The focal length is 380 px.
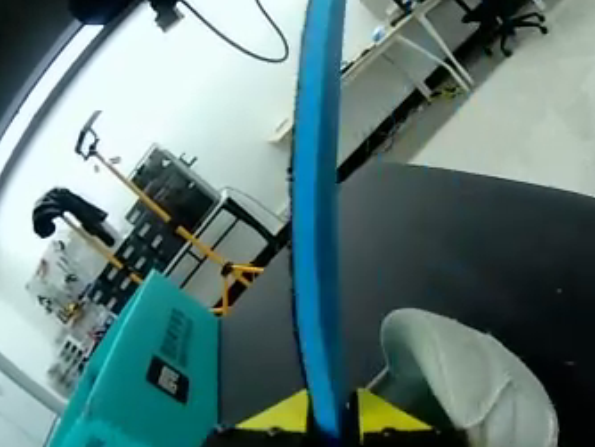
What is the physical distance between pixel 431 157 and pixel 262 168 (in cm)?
140.4

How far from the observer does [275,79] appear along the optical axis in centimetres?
295.4

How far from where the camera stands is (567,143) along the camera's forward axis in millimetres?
1343

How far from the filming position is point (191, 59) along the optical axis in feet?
9.222

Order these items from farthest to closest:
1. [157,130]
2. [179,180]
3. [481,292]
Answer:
1. [157,130]
2. [179,180]
3. [481,292]

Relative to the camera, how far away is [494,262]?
0.253 metres

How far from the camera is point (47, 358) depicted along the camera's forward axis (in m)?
3.012

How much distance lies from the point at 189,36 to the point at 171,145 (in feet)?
3.057

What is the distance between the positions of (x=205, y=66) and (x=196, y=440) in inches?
117.99

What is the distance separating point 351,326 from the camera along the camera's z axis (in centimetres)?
34.2

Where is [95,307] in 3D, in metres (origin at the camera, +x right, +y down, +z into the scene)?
(-1.962, 0.753, 3.176)

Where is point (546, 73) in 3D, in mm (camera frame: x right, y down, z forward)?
(1518, -988, 1844)

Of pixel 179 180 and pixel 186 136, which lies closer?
pixel 179 180

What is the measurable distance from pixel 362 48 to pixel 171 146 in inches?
71.17

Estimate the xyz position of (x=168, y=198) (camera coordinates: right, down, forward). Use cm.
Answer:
(-95.4, -19.6, 266.3)

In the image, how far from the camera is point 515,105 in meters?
1.901

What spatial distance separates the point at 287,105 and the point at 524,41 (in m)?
2.065

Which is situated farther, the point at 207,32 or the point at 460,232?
the point at 207,32

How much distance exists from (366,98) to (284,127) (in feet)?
2.998

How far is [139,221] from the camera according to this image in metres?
2.690

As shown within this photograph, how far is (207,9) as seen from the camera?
2729 millimetres

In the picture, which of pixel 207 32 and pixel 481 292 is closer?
pixel 481 292

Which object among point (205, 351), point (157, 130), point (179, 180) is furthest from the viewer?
point (157, 130)
